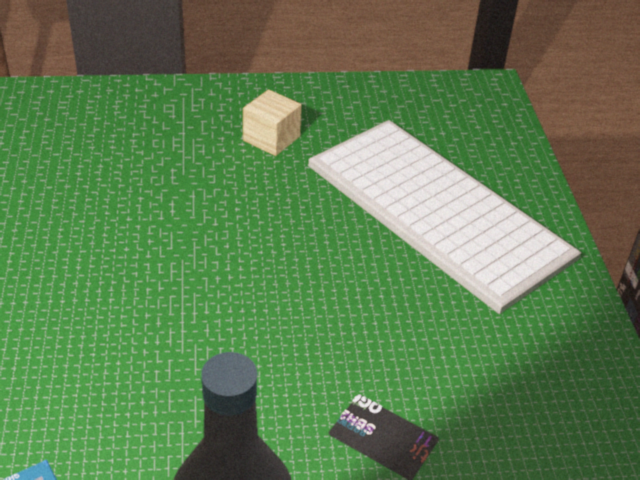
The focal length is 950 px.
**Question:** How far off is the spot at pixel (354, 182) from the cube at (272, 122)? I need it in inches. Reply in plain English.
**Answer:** Straight-line distance, the cube at (272, 122) to the spot at pixel (354, 182): 4.8 inches.

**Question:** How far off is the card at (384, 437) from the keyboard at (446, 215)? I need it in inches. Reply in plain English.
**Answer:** Straight-line distance, the keyboard at (446, 215) to the card at (384, 437): 11.7 inches.

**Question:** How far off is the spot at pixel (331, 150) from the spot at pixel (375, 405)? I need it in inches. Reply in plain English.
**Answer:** Straight-line distance, the spot at pixel (375, 405) to the spot at pixel (331, 150): 14.4 inches.

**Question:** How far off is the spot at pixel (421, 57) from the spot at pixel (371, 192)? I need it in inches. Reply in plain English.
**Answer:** Straight-line distance, the spot at pixel (371, 192) to the spot at pixel (421, 57): 73.8 inches.

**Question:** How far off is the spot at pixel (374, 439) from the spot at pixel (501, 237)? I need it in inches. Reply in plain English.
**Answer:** Straight-line distance, the spot at pixel (501, 237) to the spot at pixel (374, 439): 11.6 inches.

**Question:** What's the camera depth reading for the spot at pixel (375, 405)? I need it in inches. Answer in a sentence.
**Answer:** The spot at pixel (375, 405) is at a depth of 34.2 inches.

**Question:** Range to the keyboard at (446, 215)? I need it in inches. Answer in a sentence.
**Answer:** The estimated depth of the keyboard at (446, 215) from the camera is 41.1 inches.

